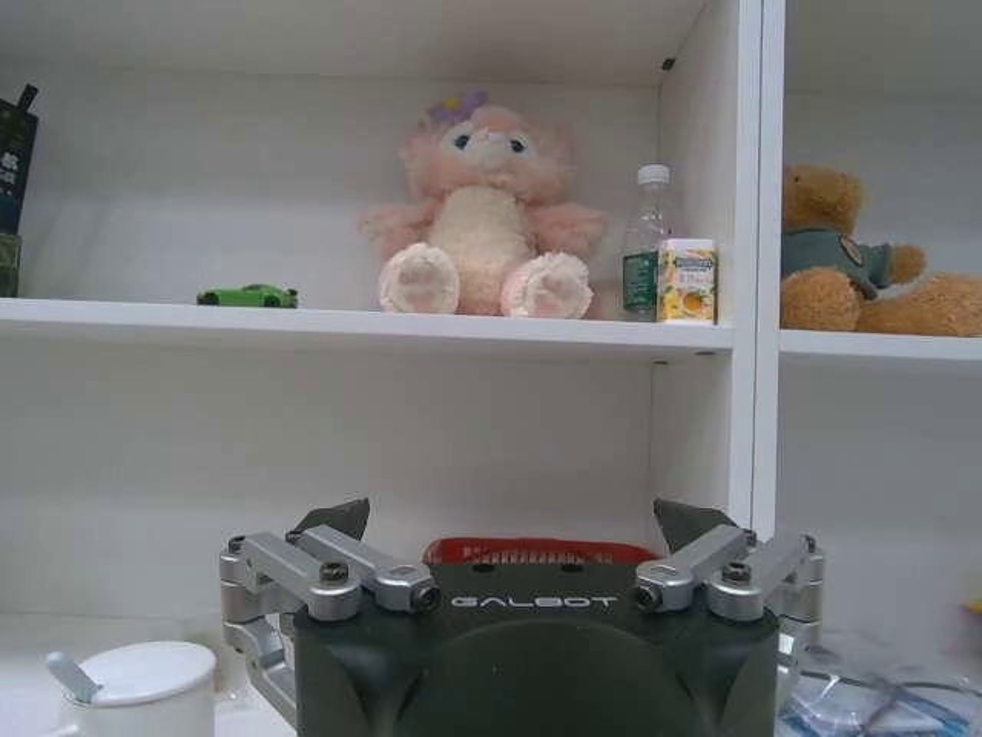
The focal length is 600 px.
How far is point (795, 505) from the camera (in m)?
0.72
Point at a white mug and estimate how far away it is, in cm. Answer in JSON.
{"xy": [148, 685], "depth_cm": 36.1}
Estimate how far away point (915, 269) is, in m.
0.63
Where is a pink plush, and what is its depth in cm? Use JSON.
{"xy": [484, 214], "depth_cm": 59.5}
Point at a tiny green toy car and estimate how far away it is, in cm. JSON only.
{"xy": [244, 297], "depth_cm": 50.4}
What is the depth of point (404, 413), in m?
0.71
